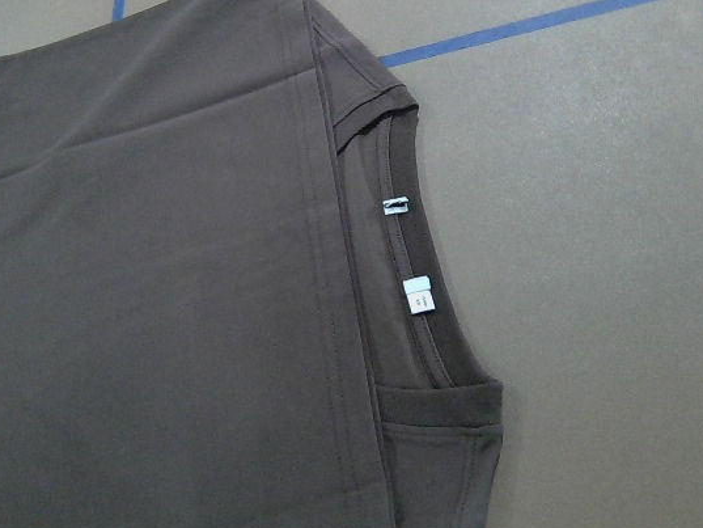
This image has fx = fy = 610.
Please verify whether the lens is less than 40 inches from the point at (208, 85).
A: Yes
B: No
A
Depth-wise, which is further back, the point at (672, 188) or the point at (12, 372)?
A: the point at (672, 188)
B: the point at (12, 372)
B
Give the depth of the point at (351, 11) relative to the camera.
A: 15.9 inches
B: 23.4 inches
A
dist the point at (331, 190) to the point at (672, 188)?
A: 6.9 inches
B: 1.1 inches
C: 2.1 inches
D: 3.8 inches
A
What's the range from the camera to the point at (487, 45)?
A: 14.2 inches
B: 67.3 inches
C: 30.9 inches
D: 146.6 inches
A
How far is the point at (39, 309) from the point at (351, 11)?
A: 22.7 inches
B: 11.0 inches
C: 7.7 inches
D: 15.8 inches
B
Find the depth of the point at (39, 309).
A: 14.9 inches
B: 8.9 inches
A
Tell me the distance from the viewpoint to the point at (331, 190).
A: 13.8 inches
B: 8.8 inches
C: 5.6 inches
A
